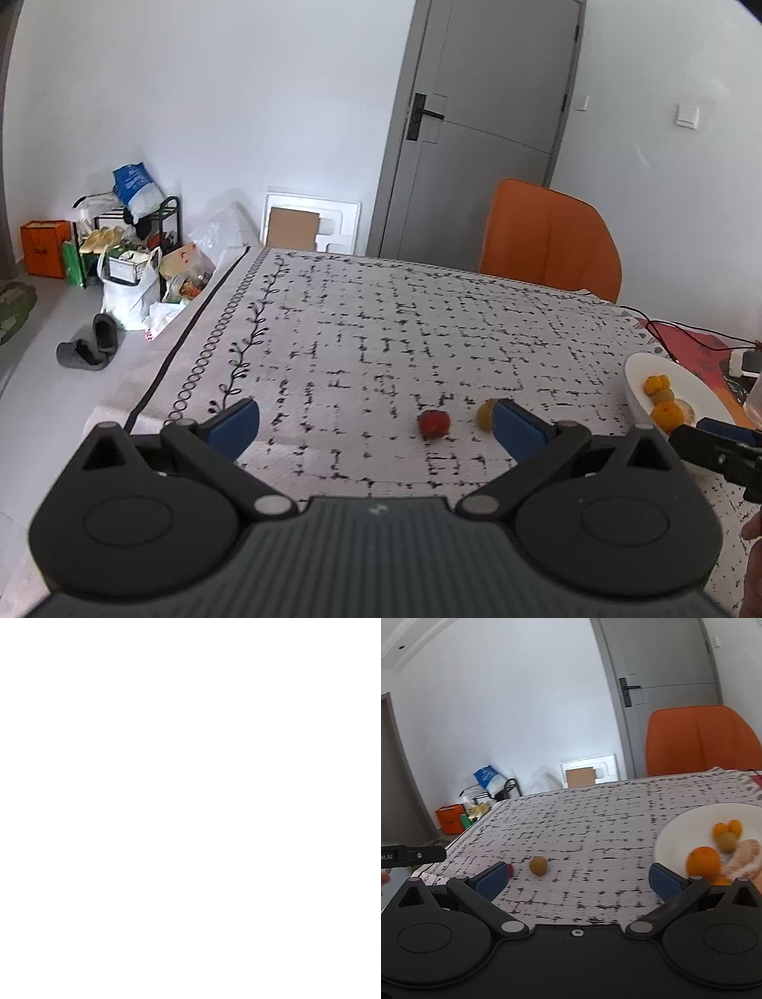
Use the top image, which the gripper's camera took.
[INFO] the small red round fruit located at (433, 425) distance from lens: 25.1cm
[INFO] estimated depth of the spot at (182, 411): 22.7cm
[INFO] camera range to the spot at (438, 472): 23.1cm
